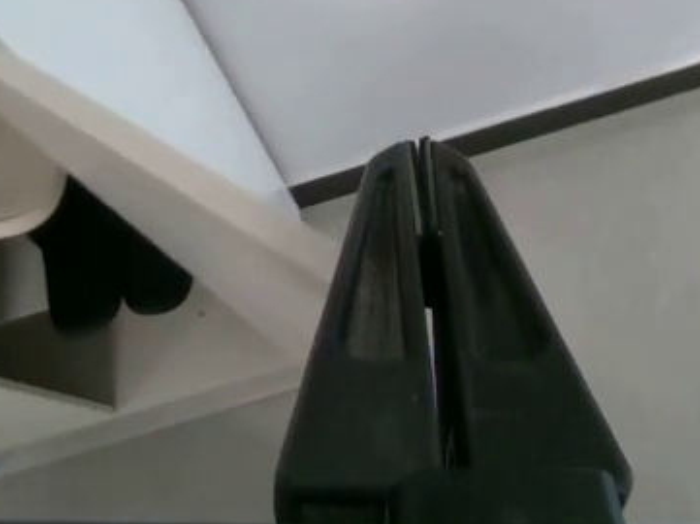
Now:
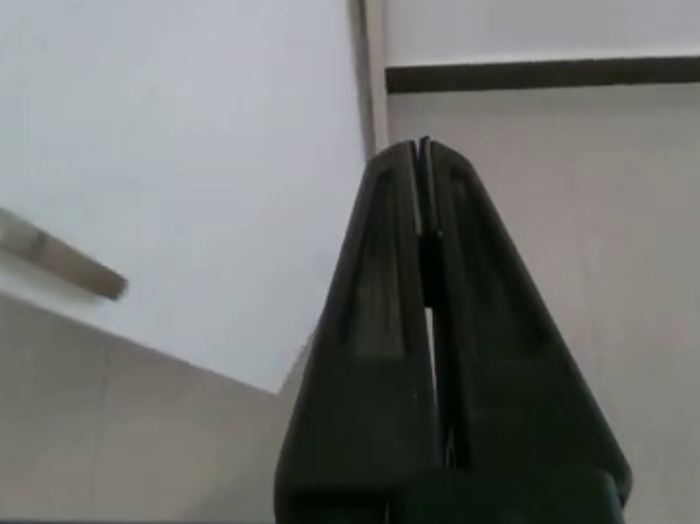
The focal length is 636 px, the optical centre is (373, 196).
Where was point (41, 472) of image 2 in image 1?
out of view
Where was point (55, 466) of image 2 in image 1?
out of view
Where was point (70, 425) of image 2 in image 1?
out of view
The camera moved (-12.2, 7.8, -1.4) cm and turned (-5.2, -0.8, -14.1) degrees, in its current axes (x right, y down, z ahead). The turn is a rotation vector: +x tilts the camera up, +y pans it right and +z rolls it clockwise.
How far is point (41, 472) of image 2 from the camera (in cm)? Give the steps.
Match in image 1: out of view, so can't triangulate
Depth ≈ 101.5 cm
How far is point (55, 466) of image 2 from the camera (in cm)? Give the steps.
Match in image 1: out of view, so can't triangulate
Depth ≈ 101.6 cm
